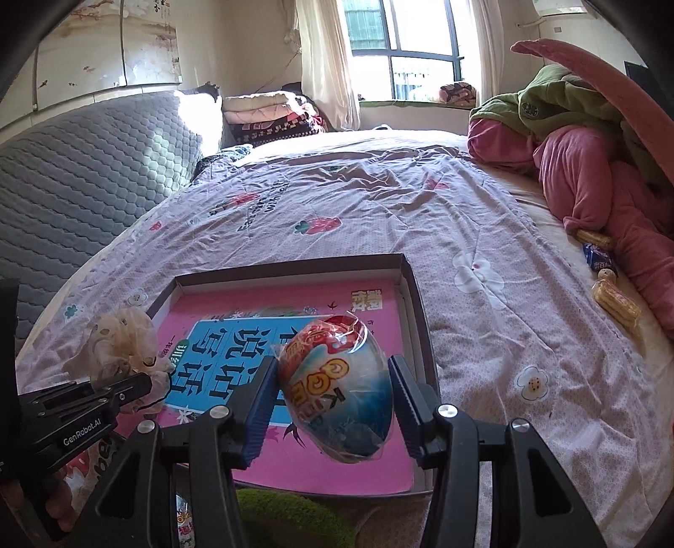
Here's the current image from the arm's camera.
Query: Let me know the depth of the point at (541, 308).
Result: 21.3 centimeters
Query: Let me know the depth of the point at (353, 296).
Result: 26.4 centimeters
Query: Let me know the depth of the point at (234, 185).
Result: 67.2 centimeters
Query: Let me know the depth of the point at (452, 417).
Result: 6.8 centimeters
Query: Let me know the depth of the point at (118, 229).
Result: 65.0 centimeters
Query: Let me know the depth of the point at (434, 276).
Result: 27.6 centimeters
